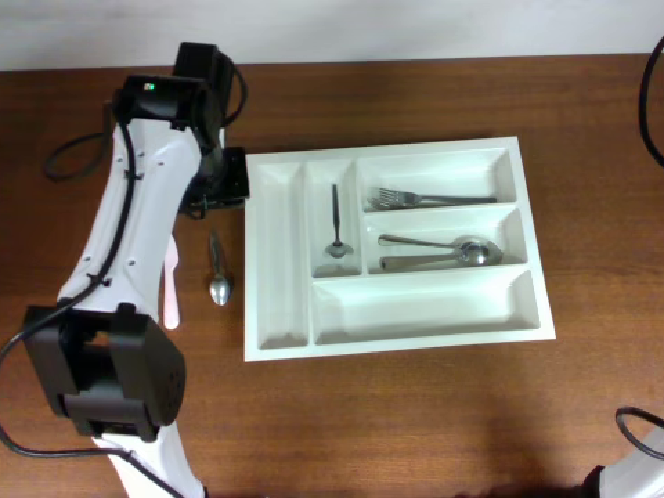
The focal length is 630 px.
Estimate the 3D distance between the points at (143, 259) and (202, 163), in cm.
18.1
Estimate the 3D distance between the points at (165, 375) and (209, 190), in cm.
26.9
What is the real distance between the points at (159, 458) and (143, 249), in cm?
20.1
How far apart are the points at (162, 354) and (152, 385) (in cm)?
2.5
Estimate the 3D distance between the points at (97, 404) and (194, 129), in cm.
24.4
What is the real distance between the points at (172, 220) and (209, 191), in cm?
17.3
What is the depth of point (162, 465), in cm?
57.6
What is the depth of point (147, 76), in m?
0.57
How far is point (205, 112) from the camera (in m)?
0.57
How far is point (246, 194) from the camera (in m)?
0.73
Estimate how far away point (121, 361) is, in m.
0.46
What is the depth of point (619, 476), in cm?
65.6
